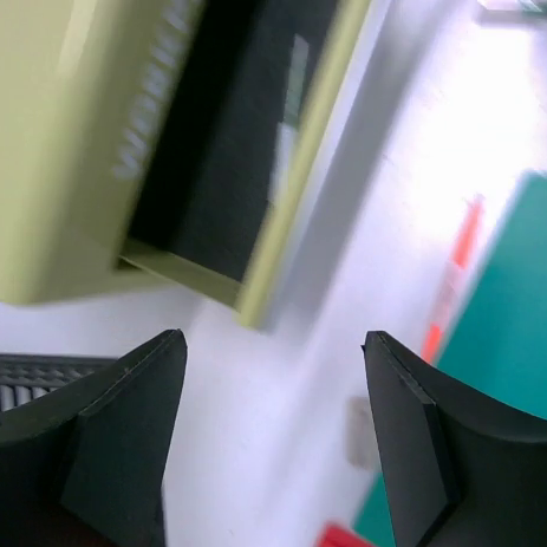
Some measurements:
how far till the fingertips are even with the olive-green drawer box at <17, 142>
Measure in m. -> Estimated 0.100m.
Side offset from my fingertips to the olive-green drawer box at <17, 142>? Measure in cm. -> For the olive-green drawer box at <17, 142>: 11.8cm to the left.
